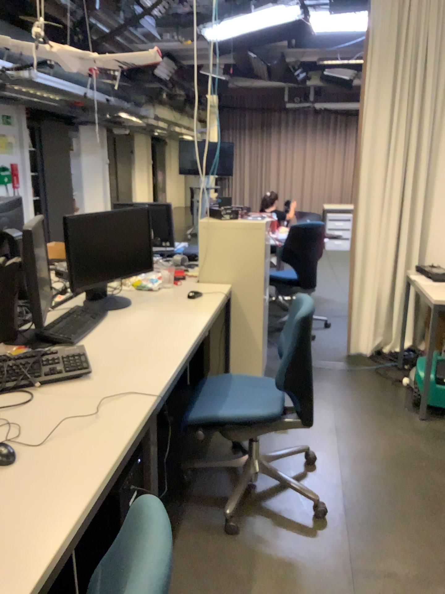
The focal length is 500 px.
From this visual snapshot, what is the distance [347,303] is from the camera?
12.9 ft

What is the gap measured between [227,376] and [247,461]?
17.1 inches

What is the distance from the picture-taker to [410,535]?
6.61ft

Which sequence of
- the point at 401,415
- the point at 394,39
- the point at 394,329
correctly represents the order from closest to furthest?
the point at 401,415, the point at 394,39, the point at 394,329

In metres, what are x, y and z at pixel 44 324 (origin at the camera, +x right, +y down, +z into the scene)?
(-0.78, 0.13, 2.16)

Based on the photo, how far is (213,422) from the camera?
2068 mm

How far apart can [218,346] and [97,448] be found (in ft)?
6.10

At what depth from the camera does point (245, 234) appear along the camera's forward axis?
3.00 m

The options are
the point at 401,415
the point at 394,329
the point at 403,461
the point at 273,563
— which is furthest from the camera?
the point at 394,329

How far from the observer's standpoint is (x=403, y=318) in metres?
3.75

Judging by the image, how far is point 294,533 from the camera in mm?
2025

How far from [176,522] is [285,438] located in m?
0.81

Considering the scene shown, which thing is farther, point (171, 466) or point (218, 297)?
point (218, 297)

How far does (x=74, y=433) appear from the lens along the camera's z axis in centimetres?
136

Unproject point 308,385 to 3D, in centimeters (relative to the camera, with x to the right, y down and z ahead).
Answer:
(36, 38, 212)

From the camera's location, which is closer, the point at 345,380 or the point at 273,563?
the point at 273,563

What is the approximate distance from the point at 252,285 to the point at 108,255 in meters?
0.95

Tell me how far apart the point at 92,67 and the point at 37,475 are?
263 centimetres

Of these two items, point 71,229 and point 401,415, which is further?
point 401,415

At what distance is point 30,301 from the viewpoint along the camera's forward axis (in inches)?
72.9

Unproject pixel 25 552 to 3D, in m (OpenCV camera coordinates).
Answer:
(-0.37, 0.49, 0.94)

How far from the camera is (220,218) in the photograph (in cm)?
314

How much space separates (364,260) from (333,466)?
1766mm
